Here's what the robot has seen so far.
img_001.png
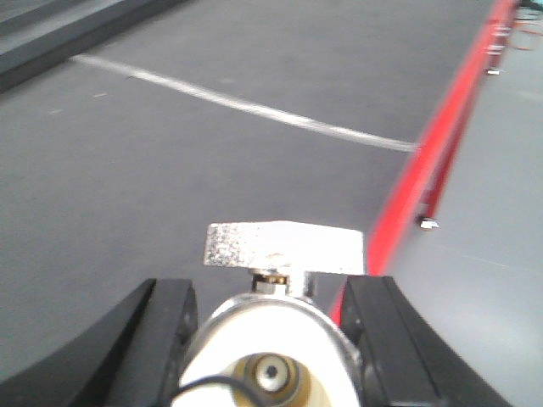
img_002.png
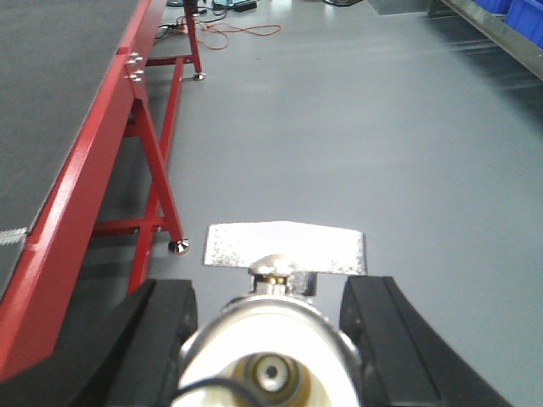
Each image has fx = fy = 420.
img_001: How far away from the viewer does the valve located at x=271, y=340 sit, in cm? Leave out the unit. 9.9
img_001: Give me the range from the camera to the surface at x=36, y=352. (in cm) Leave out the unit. 47.3
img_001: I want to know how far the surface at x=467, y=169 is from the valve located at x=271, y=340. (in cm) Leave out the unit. 193.3
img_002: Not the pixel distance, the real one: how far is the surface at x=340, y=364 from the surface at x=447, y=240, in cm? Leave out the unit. 157.0
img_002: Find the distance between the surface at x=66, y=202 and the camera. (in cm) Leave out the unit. 64.6
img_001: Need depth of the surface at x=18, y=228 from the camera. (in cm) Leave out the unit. 62.1
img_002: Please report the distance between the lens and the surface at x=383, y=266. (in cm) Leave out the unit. 144.9
